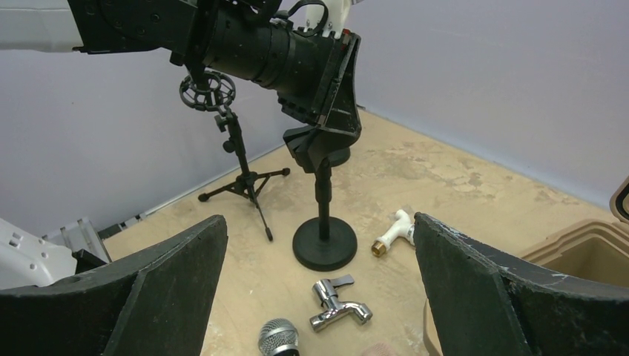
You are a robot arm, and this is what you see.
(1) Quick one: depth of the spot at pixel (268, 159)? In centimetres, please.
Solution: 76.7
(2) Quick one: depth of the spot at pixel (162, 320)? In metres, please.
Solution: 0.090
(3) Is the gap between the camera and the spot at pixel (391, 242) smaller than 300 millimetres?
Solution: Nope.
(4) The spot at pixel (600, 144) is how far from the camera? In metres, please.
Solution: 0.568
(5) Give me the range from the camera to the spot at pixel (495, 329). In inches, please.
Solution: 3.1
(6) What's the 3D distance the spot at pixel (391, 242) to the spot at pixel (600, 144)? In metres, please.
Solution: 0.418
